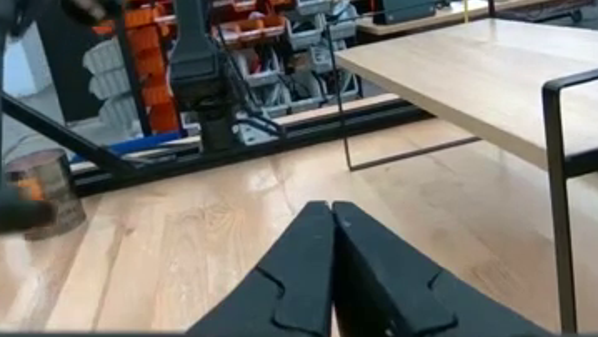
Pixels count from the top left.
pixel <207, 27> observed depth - 72.3 centimeters
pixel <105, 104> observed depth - 300.2 centimeters
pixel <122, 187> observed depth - 75.4 centimeters
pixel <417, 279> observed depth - 7.3 centimeters
